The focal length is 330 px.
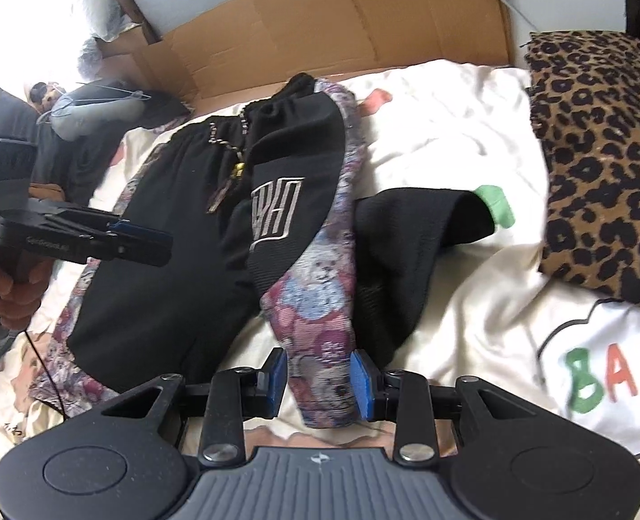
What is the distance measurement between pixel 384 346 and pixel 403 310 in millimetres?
34

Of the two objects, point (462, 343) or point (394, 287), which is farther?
point (394, 287)

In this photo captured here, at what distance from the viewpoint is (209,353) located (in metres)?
0.275

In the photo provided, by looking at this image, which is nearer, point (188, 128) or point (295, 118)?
point (295, 118)

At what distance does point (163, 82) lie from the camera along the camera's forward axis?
2.532 feet

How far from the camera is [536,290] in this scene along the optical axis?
0.208 metres

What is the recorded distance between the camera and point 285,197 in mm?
286

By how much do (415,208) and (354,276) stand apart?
0.066 meters

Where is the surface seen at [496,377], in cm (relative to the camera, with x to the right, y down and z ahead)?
(11.7, 7.7, 18.9)

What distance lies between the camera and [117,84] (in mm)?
744

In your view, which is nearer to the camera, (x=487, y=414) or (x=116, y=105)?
(x=487, y=414)

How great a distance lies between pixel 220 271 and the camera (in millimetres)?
316

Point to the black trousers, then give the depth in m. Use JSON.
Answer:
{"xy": [183, 286], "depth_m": 0.327}

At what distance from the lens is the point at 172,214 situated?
40.6 centimetres

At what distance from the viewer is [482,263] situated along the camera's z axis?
9.05 inches

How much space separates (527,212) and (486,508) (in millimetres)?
263

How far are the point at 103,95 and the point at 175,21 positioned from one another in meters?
0.292

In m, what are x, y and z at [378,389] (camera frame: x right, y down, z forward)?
(0.017, 0.037, 0.090)
